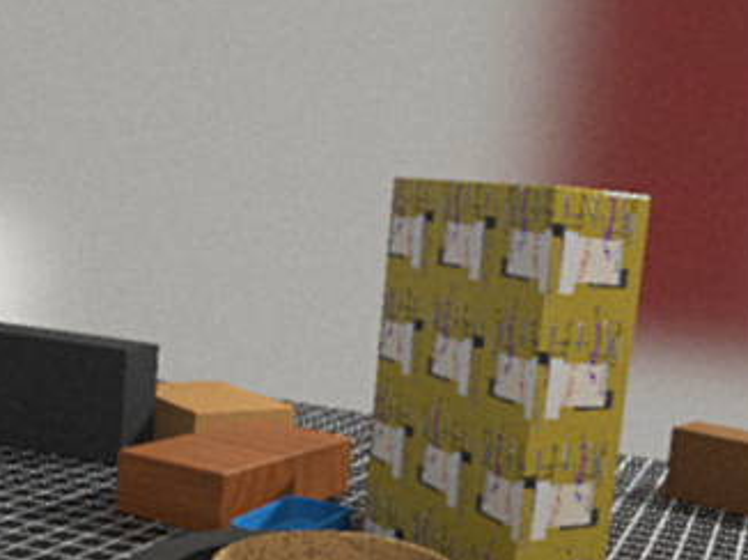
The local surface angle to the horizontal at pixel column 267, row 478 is 90°.
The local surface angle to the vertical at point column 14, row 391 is 0°.
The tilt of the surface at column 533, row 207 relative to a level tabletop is 90°.
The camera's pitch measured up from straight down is 86°.
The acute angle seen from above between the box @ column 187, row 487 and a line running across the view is 61°.
